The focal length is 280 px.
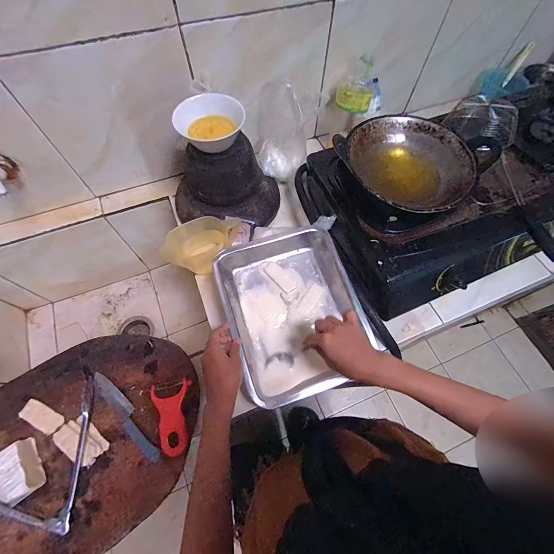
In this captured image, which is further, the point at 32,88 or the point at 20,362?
the point at 20,362

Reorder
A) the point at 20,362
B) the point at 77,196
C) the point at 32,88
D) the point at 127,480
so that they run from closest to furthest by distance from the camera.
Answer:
1. the point at 127,480
2. the point at 32,88
3. the point at 77,196
4. the point at 20,362

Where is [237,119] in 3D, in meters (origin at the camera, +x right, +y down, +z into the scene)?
(-0.074, -0.298, 0.537)

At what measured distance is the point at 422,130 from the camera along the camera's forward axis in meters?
0.563

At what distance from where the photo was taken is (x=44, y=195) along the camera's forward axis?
637mm

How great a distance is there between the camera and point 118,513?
41.4cm

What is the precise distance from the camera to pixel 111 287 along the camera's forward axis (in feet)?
2.977

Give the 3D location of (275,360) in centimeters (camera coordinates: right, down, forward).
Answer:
(-0.2, 15.6, 52.1)

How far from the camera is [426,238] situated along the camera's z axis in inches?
20.12

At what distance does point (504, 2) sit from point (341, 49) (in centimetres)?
44.3

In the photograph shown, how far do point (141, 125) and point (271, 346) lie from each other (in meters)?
0.533

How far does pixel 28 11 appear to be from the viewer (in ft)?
1.377

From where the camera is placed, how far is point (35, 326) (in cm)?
84.4

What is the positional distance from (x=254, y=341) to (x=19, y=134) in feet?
1.910

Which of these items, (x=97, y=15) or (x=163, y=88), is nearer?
(x=97, y=15)

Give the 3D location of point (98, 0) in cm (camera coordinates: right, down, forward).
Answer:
(-27.1, -41.9, 43.5)

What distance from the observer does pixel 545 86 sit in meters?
0.858

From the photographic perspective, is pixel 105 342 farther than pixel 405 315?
No

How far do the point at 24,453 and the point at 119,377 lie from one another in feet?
0.506

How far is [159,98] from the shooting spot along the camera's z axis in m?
0.564

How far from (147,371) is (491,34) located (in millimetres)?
1146

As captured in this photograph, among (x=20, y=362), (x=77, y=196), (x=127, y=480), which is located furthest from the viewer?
(x=20, y=362)

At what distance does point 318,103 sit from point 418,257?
45.8 centimetres
